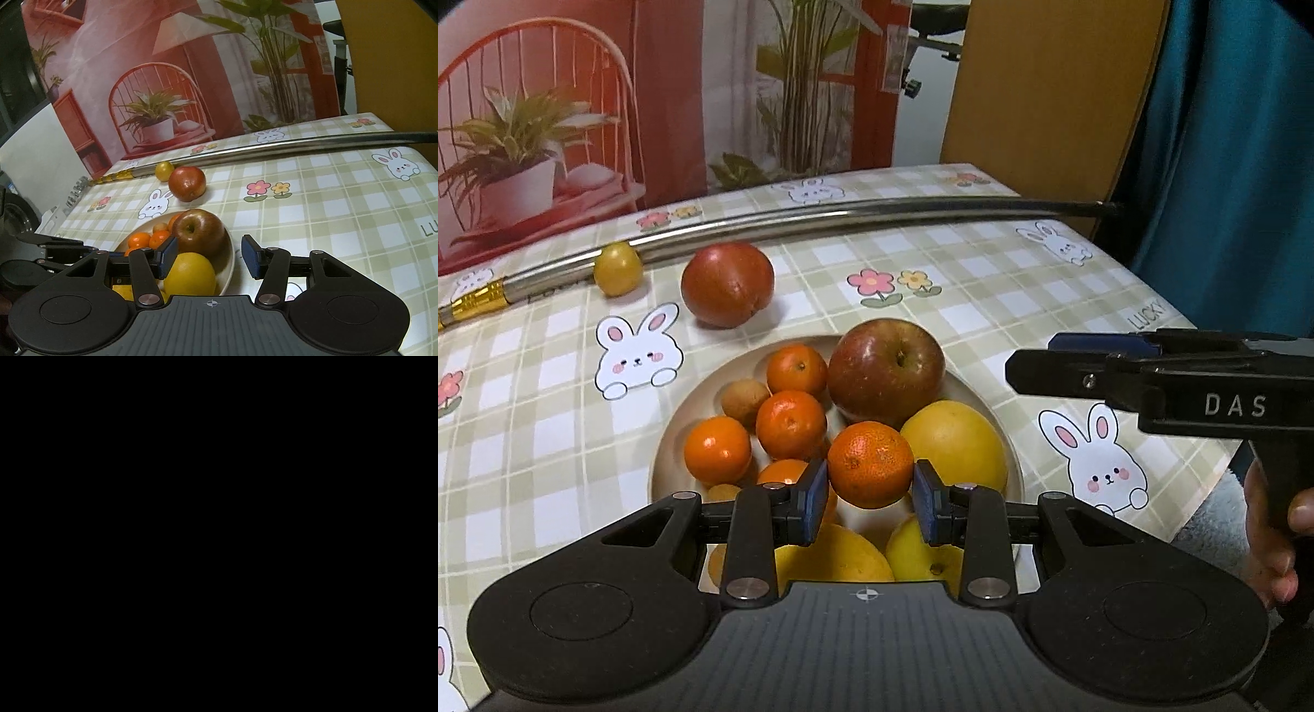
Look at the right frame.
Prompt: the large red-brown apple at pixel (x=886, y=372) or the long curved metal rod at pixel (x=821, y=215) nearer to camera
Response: the large red-brown apple

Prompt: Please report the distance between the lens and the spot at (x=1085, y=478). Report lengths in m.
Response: 0.24 m

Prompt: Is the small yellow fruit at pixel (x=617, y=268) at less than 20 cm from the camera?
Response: nope

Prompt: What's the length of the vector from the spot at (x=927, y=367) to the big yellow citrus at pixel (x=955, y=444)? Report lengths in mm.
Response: 48 mm

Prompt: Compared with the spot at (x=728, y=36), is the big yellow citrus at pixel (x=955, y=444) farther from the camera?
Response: nope

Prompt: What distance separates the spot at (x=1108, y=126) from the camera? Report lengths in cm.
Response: 50 cm

